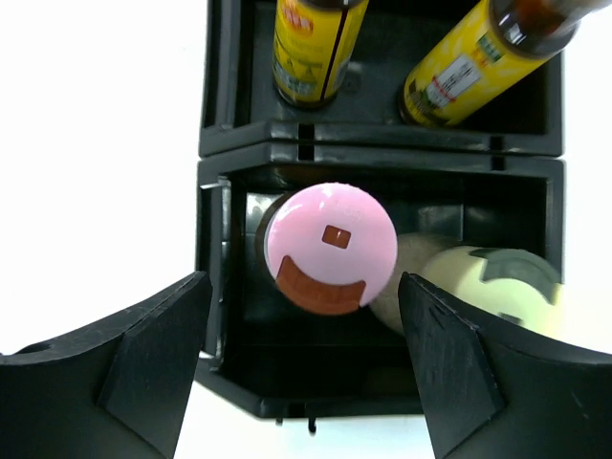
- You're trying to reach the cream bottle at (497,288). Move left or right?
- right
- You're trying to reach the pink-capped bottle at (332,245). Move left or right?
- right
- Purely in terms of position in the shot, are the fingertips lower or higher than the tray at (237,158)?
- lower
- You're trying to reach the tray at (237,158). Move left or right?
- left
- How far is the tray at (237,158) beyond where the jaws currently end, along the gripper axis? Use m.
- 0.060 meters
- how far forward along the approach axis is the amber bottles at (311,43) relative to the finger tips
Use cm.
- 8.7 centimeters
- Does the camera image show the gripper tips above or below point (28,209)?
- below
